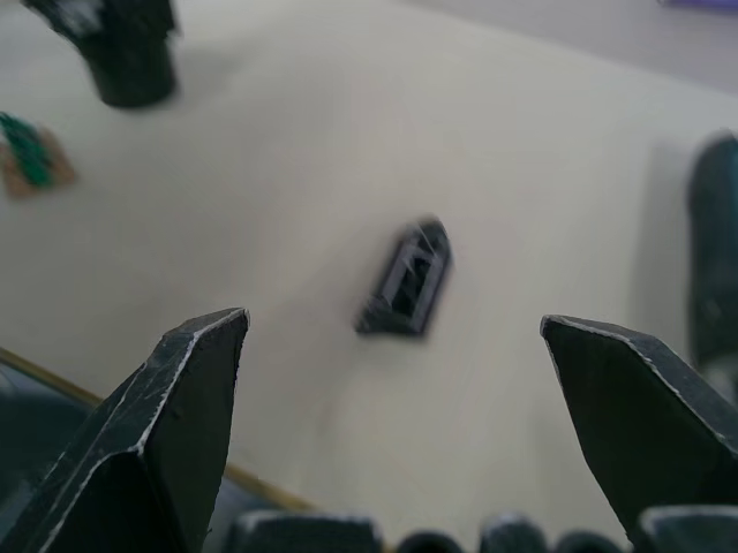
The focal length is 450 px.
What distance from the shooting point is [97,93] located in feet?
0.870

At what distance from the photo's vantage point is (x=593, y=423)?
84 millimetres

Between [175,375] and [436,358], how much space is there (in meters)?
0.124

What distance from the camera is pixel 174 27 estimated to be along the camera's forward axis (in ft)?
0.867

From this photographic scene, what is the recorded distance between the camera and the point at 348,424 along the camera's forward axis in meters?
0.157

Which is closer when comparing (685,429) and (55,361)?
(685,429)

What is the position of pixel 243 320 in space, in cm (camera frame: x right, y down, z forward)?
(-2.9, 1.1, 10.3)

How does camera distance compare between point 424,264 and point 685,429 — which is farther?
point 424,264

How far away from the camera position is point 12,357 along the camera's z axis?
0.165m

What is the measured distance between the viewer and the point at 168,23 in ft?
0.850

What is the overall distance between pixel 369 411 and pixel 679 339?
0.439ft

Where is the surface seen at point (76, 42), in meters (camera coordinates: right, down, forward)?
(-0.158, -0.123, 0.240)

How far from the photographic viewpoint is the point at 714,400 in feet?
0.206

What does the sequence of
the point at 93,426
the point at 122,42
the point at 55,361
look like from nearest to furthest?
the point at 93,426, the point at 55,361, the point at 122,42

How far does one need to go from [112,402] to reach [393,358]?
12.2cm

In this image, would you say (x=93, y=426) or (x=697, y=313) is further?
(x=697, y=313)

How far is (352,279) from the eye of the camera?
19.8 cm

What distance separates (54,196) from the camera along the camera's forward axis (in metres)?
0.212

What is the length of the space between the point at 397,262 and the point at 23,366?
0.149 m

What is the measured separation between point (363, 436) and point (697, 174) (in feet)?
0.797

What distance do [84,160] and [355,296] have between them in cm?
15.9

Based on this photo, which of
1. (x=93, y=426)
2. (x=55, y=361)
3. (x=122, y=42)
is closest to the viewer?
(x=93, y=426)

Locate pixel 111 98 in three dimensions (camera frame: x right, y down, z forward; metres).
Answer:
(-0.151, -0.101, 0.260)
